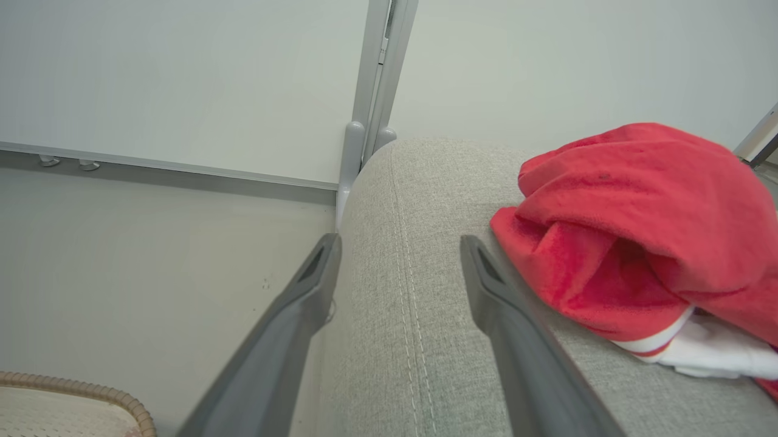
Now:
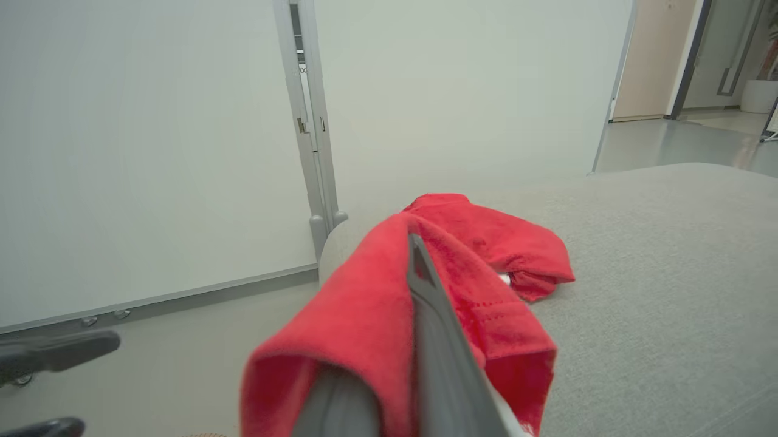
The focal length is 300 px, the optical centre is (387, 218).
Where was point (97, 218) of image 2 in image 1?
[71, 26]
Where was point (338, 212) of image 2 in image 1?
[385, 128]
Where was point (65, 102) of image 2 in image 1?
out of view
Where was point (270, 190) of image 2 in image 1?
[310, 66]
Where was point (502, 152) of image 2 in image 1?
hidden
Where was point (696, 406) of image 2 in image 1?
out of view
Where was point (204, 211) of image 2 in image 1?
[215, 65]
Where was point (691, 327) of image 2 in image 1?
out of view
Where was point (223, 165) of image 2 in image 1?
[256, 3]
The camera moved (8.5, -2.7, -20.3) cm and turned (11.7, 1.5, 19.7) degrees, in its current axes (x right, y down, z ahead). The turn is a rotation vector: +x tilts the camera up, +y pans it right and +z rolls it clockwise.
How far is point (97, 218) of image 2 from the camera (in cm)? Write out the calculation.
Same point in image 1: (71, 26)
Lens distortion: too large to triangulate
Estimated depth ≈ 69.8 cm
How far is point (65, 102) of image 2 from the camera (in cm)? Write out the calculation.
Same point in image 1: out of view, so can't triangulate
Estimated depth ≈ 58.5 cm
